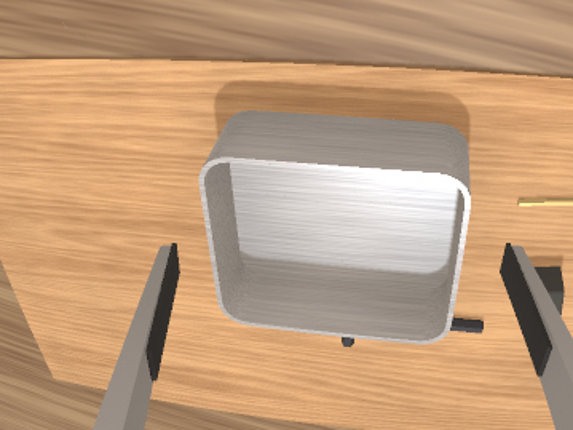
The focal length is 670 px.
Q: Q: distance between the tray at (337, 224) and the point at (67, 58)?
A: 5.4 inches
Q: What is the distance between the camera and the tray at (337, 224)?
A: 11.4 inches
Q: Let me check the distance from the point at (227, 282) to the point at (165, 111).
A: 3.2 inches
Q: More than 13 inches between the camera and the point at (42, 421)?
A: yep
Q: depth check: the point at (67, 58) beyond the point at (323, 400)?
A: nope
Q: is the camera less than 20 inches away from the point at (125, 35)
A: yep
